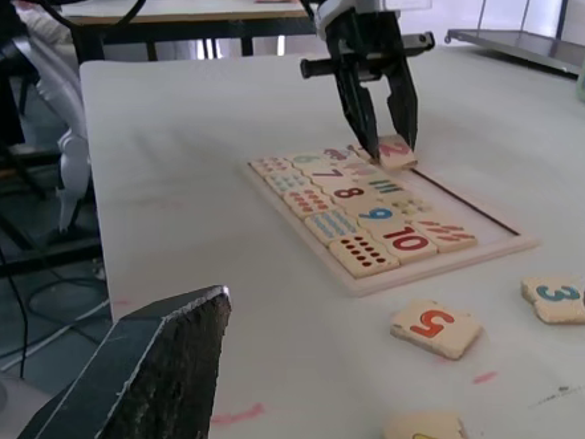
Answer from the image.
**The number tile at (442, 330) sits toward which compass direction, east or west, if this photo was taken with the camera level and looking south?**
west

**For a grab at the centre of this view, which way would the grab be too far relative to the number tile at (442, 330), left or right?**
left

